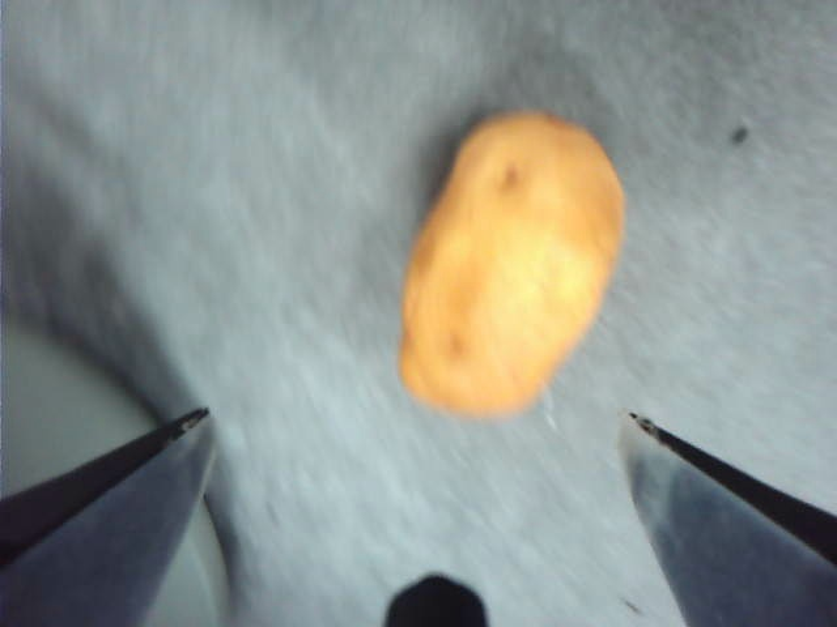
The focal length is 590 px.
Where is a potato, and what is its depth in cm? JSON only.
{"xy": [515, 251], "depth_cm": 16.1}
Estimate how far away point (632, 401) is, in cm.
22.1
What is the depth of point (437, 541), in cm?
26.9
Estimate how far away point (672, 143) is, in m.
0.188
